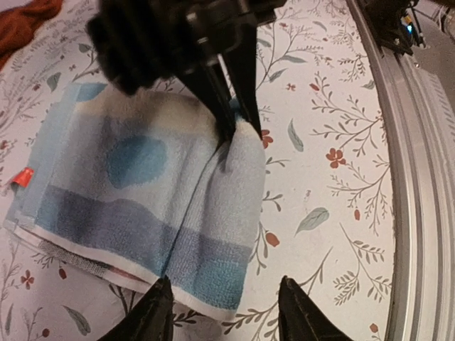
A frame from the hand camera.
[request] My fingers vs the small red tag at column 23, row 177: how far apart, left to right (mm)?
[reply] left 170mm
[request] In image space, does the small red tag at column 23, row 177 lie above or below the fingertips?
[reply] above
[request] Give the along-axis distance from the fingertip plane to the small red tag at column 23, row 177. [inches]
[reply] approx. 2.9in
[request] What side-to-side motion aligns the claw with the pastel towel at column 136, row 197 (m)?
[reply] left 0.056m
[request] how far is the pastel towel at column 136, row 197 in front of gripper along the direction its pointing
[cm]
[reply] approx. 5.9cm
